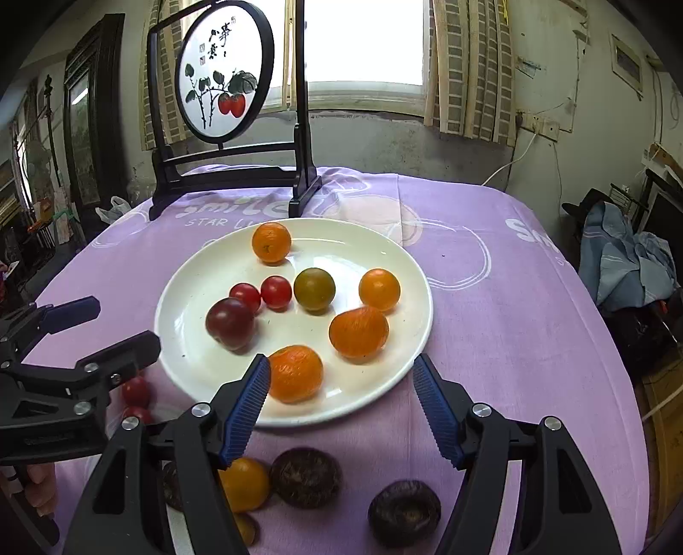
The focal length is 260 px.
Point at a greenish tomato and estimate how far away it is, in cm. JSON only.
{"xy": [314, 286], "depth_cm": 22.6}
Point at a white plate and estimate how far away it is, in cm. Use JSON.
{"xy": [345, 249], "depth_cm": 30.5}
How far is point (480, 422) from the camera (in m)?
0.07
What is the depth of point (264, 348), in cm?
21.1
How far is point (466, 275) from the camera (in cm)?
27.8
